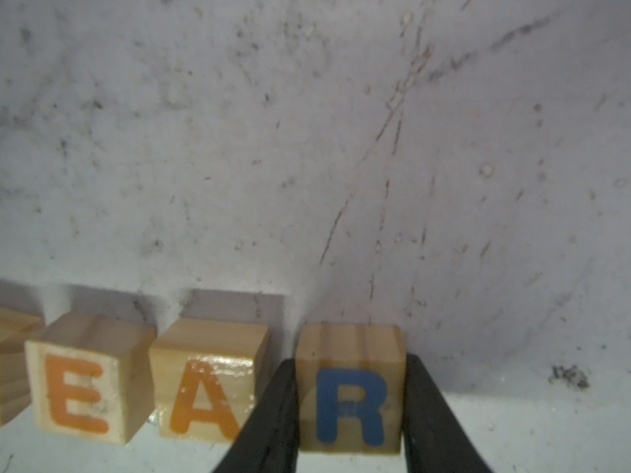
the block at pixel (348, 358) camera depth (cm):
8
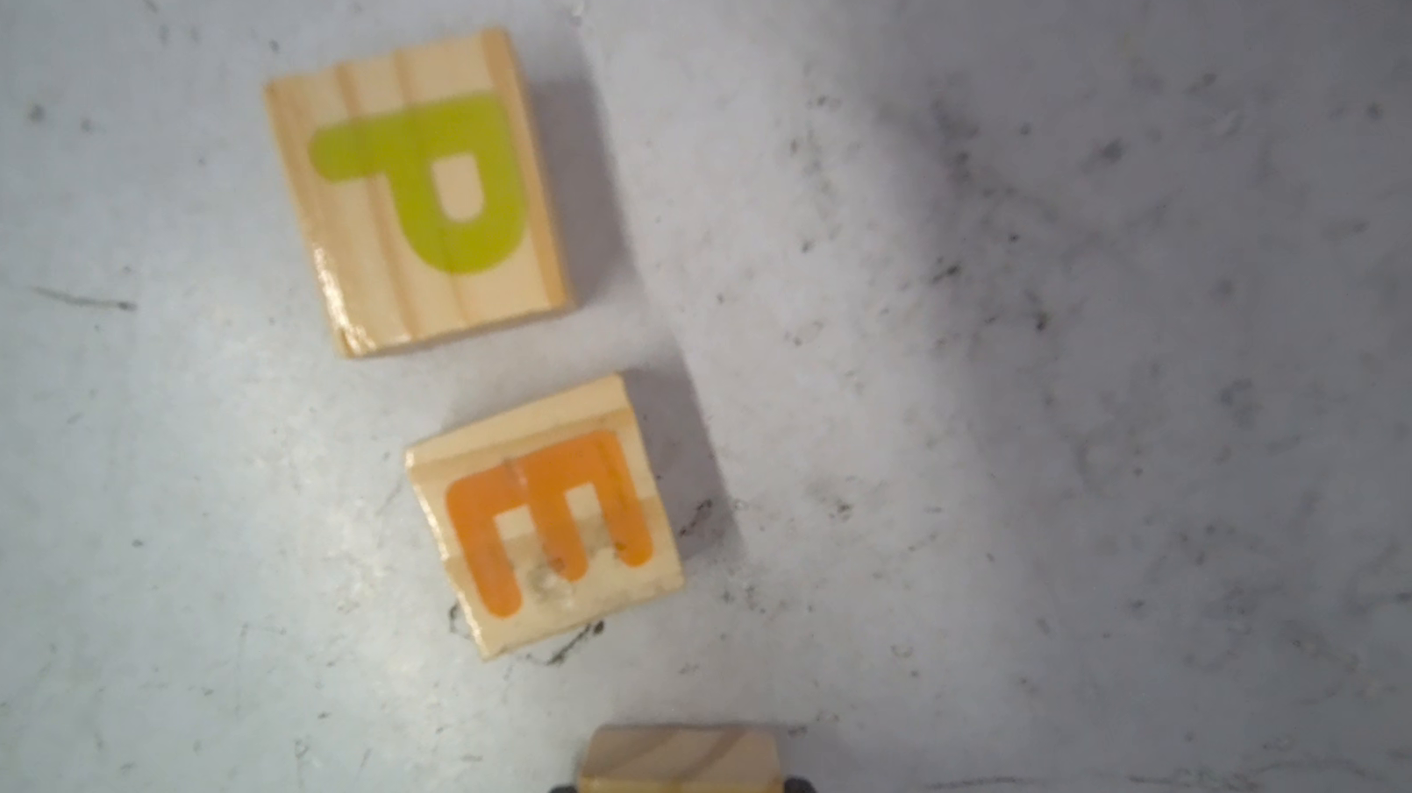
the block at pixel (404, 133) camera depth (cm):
7
